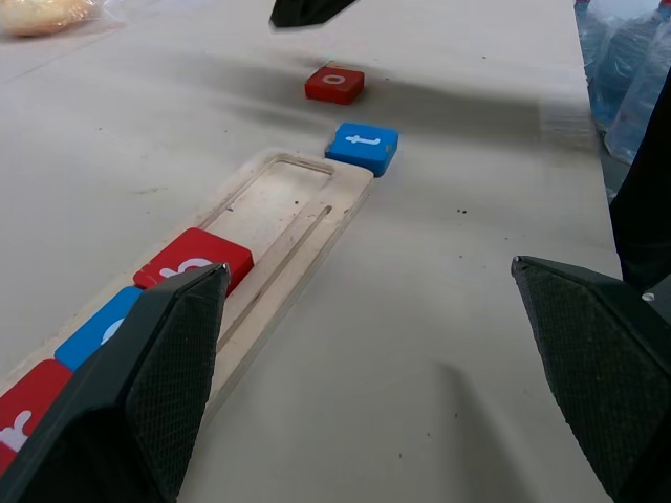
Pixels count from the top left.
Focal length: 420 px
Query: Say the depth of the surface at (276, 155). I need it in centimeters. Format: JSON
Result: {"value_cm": 21.0}
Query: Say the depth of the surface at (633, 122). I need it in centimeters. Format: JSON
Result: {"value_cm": 107.7}
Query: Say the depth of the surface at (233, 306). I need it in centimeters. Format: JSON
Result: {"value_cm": 14.2}
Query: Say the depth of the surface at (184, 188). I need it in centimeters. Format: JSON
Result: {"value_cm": 20.1}
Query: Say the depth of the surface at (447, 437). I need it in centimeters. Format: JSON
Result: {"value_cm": 11.5}
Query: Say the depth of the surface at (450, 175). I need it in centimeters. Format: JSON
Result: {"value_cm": 20.6}
